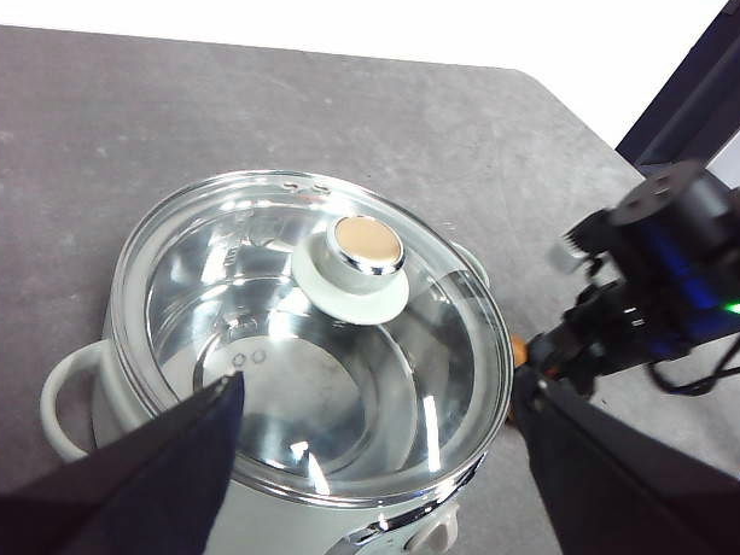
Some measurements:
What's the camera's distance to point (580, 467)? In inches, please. 3.9 inches.
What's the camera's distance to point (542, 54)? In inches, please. 44.8 inches.
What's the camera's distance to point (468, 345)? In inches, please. 14.8 inches.
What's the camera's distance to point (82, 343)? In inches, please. 15.9 inches.
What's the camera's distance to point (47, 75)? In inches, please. 23.2 inches.
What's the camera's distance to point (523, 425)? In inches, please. 5.0 inches.
